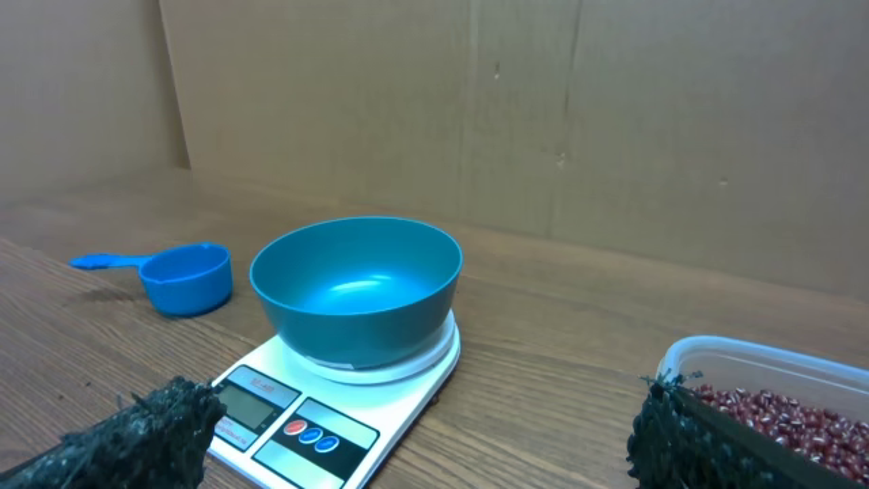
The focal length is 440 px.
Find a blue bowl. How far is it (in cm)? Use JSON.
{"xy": [355, 277], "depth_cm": 43.2}
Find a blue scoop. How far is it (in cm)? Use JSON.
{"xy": [179, 290], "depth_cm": 43.6}
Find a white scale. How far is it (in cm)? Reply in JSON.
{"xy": [315, 423], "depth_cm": 30.7}
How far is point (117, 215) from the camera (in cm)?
73.1
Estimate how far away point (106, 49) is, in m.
0.844
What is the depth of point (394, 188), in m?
0.742
